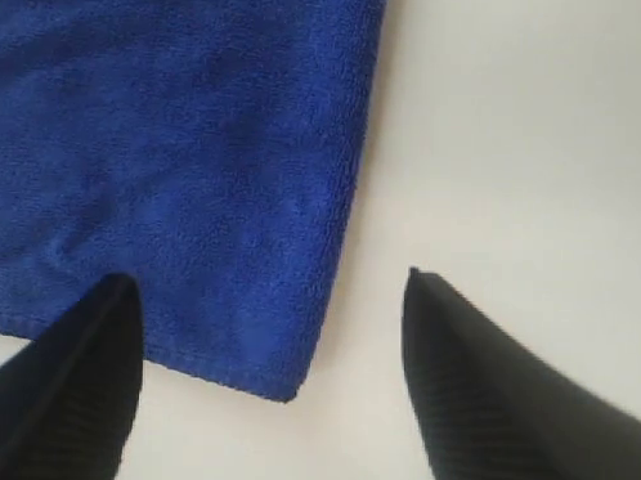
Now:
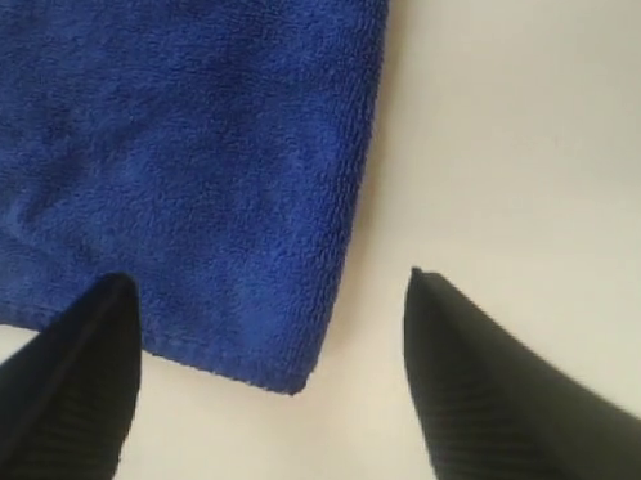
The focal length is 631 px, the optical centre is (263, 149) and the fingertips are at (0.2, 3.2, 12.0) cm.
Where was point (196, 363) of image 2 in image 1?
[205, 375]
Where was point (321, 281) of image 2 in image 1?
[311, 307]
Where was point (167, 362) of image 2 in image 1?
[181, 374]
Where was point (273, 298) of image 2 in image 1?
[271, 321]
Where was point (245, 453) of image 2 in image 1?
[245, 456]
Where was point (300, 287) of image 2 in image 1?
[294, 312]
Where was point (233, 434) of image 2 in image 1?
[235, 439]
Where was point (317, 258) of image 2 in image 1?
[309, 288]
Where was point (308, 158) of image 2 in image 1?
[303, 205]
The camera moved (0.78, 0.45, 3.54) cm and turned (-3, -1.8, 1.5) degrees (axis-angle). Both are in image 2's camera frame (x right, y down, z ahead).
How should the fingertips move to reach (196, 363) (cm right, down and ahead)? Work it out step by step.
Match in image 1: (205, 375)
Lens distortion: small
With the camera's turn undone = (205, 375) rotated by (3, 1.8, -1.5) degrees = (231, 339)
Disparity in x = 231 - 196 = 35 px
Pixels from centre = 231 - 263 = -32 px
Depth = (focal length · move right - pixels from centre · move ahead) / disparity = (631 · 0.78 - (-32) · 3.54) / 35 = (492.18 - (-113.28)) / 35 = 605.46 / 35 = 17.3 cm
Right of the camera = (x - centre x) · depth / focal length = (196 - 263) · 17.3 / 631 = -1.8 cm
Down from the camera = (y - centre y) · depth / focal length = (363 - 149) · 17.3 / 631 = 5.9 cm
From the fingertips = (right, down, depth) - fingertips = (-1.8, 5.9, 17.3) - (0.2, 3.2, 12.0) = (-2.0, 2.7, 5.3) cm
Would the fingertips close on that exact spot? no
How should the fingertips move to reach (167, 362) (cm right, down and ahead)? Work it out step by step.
Match in image 1: (181, 374)
Lens distortion: small
With the camera's turn undone = (181, 374) rotated by (3, 1.8, -1.5) degrees = (208, 338)
Disparity in x = 208 - 167 = 41 px
Pixels from centre = 208 - 263 = -55 px
Depth = (focal length · move right - pixels from centre · move ahead) / disparity = (631 · 0.78 - (-55) · 3.54) / 41 = (492.18 - (-194.7)) / 41 = 686.88 / 41 = 16.8 cm
Right of the camera = (x - centre x) · depth / focal length = (167 - 263) · 16.8 / 631 = -2.6 cm
Down from the camera = (y - centre y) · depth / focal length = (362 - 149) · 16.8 / 631 = 5.7 cm
From the fingertips = (right, down, depth) - fingertips = (-2.6, 5.7, 16.8) - (0.2, 3.2, 12.0) = (-2.8, 2.5, 4.8) cm
Would the fingertips close on that exact spot? no
